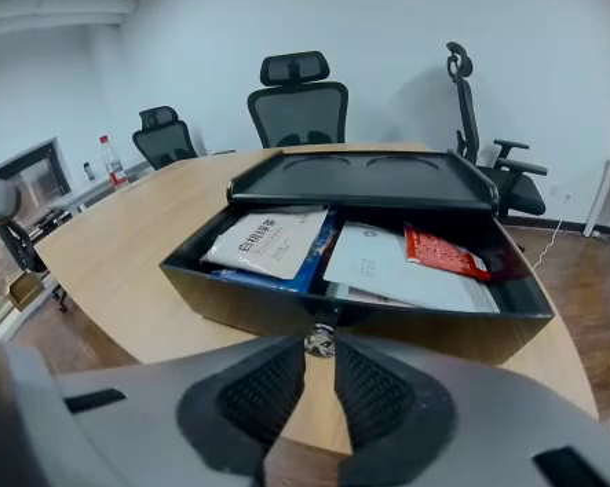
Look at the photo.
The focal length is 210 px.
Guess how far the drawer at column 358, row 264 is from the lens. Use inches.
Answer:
Roughly 5.8 in
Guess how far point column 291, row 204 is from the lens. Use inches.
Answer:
Roughly 7.6 in
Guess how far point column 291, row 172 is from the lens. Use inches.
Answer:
Roughly 9.5 in
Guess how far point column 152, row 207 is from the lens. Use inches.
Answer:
Roughly 17.5 in
